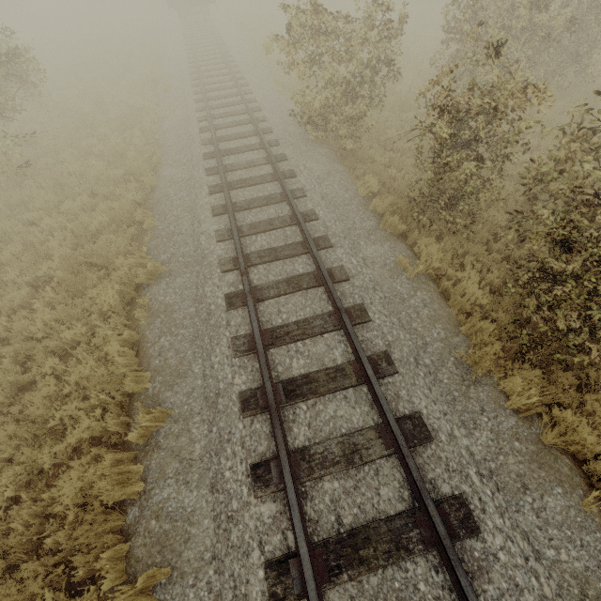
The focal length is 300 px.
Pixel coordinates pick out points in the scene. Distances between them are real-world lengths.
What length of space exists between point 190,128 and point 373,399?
459 inches

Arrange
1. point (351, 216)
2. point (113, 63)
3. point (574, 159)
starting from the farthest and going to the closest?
point (113, 63), point (351, 216), point (574, 159)

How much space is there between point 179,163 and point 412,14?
73.8 ft

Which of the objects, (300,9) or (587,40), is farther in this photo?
(587,40)

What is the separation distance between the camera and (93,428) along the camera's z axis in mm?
4906

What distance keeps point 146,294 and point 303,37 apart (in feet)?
25.2

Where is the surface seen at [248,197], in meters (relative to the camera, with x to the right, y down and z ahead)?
(-1.40, -2.76, 8.08)

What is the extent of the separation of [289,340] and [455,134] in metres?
4.61

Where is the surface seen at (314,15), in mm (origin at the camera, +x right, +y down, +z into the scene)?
(344, -7195, 7586)

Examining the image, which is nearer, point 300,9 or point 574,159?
point 574,159

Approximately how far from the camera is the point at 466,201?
6566 mm

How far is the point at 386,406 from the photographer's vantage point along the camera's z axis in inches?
167

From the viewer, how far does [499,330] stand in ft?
18.6

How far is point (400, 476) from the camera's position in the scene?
12.8ft

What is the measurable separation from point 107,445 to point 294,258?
479 centimetres

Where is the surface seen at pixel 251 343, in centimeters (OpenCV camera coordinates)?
(-85, 74, 520)

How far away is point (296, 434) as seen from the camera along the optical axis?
429 cm

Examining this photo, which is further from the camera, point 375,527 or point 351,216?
point 351,216

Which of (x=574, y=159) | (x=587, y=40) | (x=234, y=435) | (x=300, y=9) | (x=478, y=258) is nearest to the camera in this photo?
(x=234, y=435)

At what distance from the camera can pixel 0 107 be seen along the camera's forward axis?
29.0ft

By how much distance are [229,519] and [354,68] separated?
394 inches

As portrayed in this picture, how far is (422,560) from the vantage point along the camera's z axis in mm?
3389

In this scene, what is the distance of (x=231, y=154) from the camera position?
31.6 ft
